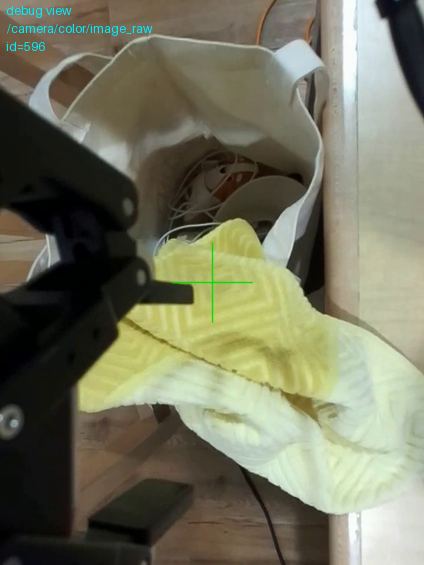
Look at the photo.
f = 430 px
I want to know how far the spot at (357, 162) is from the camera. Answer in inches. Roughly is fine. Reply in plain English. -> Looks like 14 in.
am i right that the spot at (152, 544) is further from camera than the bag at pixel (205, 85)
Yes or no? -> no
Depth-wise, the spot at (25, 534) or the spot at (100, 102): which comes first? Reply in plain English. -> The spot at (25, 534), by the look of it.
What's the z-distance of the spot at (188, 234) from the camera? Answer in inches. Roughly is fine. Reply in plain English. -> 24 in from the camera.
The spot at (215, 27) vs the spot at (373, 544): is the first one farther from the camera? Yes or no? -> yes
